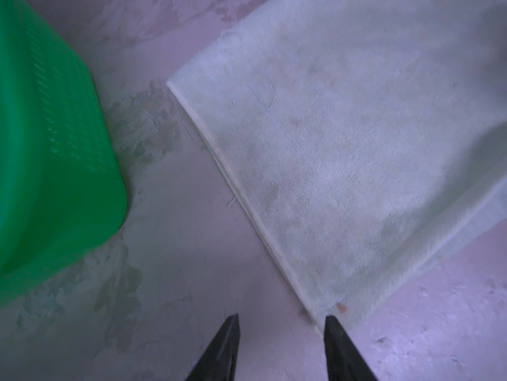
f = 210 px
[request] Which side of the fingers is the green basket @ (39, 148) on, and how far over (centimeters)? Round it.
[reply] 12 cm to the left.
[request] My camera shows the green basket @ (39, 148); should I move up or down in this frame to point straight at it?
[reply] Up.
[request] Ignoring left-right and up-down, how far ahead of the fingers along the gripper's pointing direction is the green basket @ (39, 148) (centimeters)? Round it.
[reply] Roughly 4 cm.
